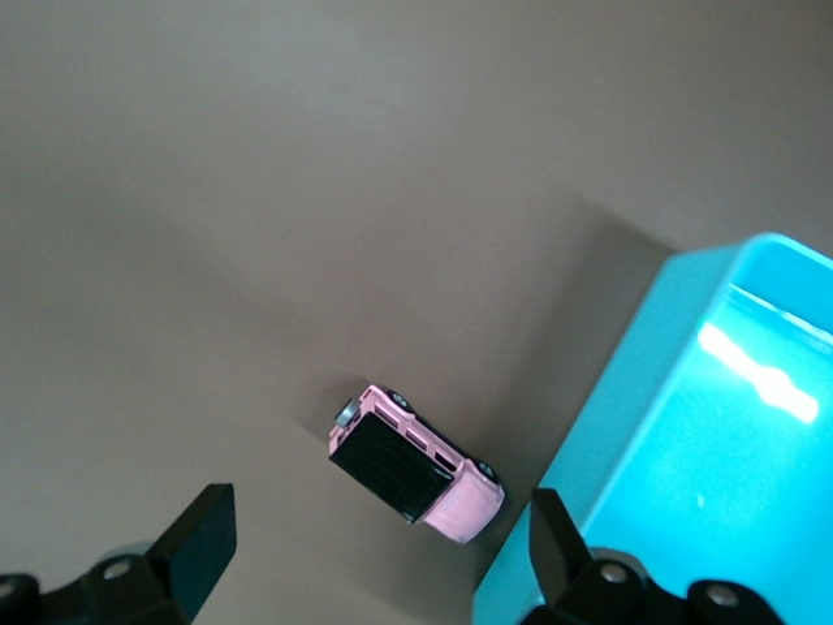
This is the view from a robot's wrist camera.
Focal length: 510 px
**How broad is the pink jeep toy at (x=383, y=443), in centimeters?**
Around 5.6cm.

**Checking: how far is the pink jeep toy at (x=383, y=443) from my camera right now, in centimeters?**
Around 31.5cm.

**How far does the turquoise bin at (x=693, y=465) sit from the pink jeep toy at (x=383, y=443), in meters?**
Around 0.218m.

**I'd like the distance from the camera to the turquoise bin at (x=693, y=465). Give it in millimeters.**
Around 349mm.

